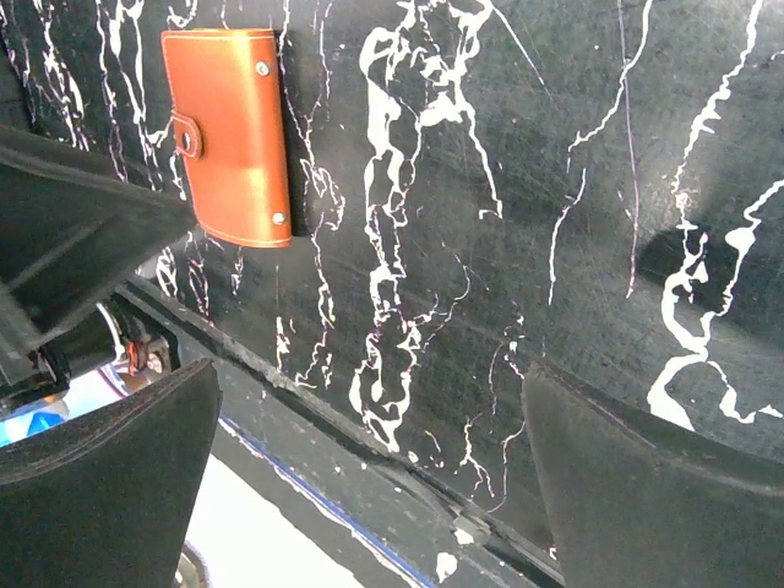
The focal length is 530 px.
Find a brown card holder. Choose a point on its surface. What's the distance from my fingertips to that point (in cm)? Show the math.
Where the fingertips would meet: at (369, 367), depth ~ 14.9 cm
Brown card holder: at (221, 61), depth ~ 24.8 cm
Forward = object depth - fingertip depth = 24.8 - 14.9 = 9.9 cm
Right of the fingertips ~ -7.1 cm
Down from the fingertips ~ -13.1 cm
Straight-line distance = sqrt(forward**2 + right**2 + down**2) = sqrt(9.9**2 + (-7.1)**2 + (-13.1)**2) = 17.9 cm
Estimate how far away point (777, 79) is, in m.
0.14
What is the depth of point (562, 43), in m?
0.17
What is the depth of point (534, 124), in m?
0.19
